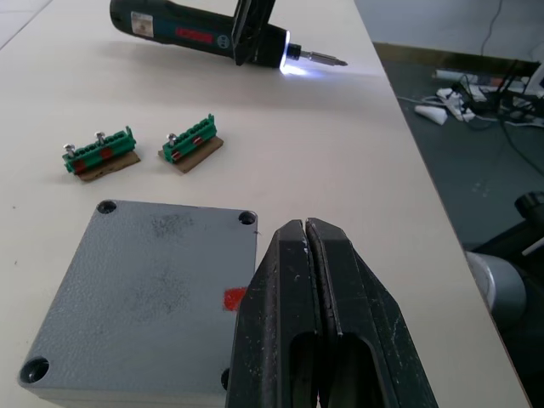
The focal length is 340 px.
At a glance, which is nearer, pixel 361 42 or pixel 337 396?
pixel 337 396

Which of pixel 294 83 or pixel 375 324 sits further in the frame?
pixel 294 83

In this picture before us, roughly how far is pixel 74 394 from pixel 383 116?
0.31 meters

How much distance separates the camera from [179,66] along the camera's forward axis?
328 mm

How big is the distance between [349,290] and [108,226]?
112 mm

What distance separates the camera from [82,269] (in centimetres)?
12.5

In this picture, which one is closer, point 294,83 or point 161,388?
point 161,388

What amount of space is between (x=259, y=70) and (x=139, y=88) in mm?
118

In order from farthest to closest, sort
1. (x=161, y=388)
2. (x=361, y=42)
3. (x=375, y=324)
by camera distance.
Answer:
1. (x=361, y=42)
2. (x=161, y=388)
3. (x=375, y=324)

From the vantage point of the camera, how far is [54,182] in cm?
22.9

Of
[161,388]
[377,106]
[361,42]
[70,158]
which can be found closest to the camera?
[161,388]

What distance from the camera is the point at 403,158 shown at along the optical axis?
28.4cm

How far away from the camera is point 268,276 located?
7.0 centimetres

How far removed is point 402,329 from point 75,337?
0.347ft

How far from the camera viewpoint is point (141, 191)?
23.1 cm

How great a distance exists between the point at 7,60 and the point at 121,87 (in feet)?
0.41

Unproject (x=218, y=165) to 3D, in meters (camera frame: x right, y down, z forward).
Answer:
(-0.041, -0.028, 0.254)

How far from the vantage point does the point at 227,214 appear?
14.9cm

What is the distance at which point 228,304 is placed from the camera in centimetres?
12.1

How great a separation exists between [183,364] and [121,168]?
17.5cm

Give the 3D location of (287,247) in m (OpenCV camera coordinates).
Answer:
(0.003, 0.010, 0.074)

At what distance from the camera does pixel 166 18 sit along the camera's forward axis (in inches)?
12.21

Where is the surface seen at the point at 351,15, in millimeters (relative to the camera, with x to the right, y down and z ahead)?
(113, -268, 477)
